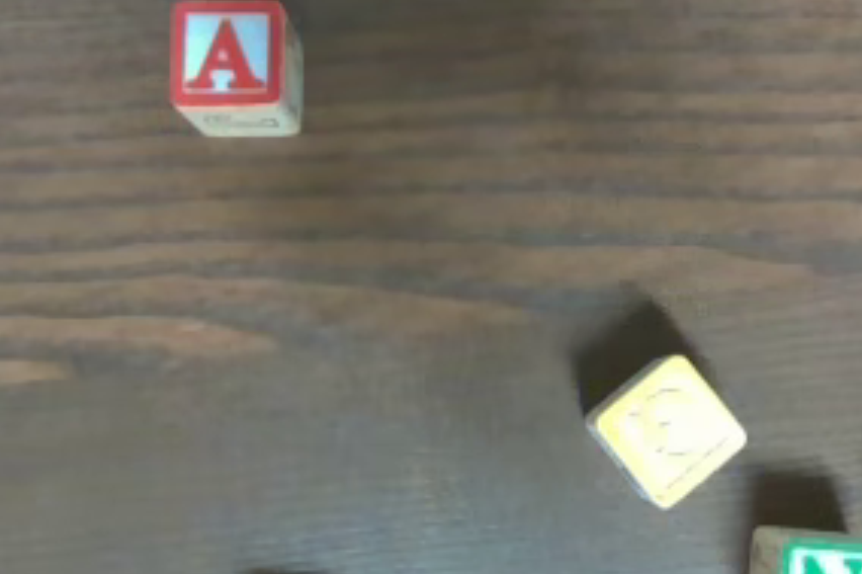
Does the yellow cube @ (666, 429) appear somewhere other than left of the photo's centre? Answer: Yes.
If the robot turned its wrist camera as little as possible so that the yellow cube @ (666, 429) ended up dead centre, would it turn right or left? Answer: Right.
